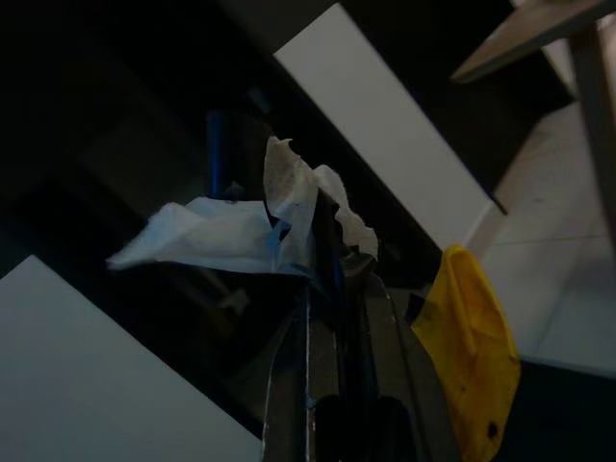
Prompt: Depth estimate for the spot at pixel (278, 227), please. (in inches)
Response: Somewhere near 3.9 in.

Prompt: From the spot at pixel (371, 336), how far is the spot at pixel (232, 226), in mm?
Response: About 48 mm.

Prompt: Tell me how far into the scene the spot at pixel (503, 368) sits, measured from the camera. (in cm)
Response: Depth: 9.1 cm.

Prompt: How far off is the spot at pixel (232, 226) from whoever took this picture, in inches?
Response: Roughly 4.1 in.

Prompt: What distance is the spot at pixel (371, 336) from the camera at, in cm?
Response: That's 7.7 cm.

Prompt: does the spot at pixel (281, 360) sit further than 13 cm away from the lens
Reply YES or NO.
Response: NO

